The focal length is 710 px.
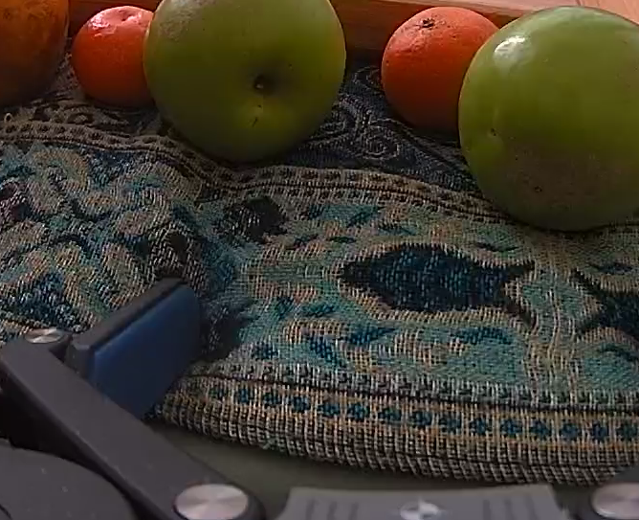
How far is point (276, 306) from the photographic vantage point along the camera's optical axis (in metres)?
0.15

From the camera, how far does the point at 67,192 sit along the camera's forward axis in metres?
0.18

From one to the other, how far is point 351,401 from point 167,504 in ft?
0.24

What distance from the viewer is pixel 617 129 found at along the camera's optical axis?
0.490ft

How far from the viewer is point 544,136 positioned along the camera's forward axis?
155 mm

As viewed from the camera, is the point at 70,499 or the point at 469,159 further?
the point at 469,159

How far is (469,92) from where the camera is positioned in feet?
0.56

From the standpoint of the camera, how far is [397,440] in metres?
0.13

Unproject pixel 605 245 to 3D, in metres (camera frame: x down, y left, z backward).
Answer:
(-0.002, -0.071, -0.169)

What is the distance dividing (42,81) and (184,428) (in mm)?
135

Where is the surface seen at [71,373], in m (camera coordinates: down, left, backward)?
(0.015, 0.031, -0.086)

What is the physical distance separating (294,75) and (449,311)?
7.4cm

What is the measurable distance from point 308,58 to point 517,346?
91 millimetres

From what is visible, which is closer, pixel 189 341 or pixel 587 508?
pixel 587 508

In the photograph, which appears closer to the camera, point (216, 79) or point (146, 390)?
point (146, 390)

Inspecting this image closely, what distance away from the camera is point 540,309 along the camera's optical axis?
150 mm

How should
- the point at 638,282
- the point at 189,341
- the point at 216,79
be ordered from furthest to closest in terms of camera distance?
the point at 216,79
the point at 638,282
the point at 189,341

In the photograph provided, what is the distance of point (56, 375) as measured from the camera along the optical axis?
0.09 metres

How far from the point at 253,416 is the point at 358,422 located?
0.064 feet

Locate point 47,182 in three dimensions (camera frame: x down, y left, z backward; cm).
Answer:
(-1.8, 7.4, -18.2)

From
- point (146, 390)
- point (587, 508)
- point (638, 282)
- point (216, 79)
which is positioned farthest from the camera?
point (216, 79)

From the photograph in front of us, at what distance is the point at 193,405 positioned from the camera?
0.13 m

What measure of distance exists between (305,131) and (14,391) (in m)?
0.13
